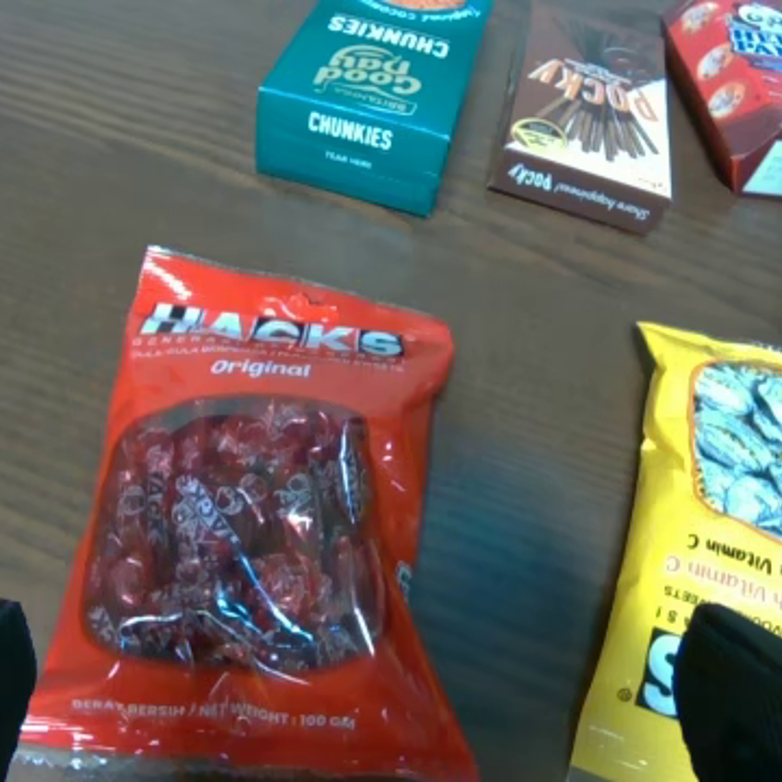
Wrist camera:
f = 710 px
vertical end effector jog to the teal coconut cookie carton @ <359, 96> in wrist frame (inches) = up 2.1
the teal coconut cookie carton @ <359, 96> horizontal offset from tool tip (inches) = right 0.2
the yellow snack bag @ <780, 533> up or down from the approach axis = down
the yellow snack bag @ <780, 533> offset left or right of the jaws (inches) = right 5.0
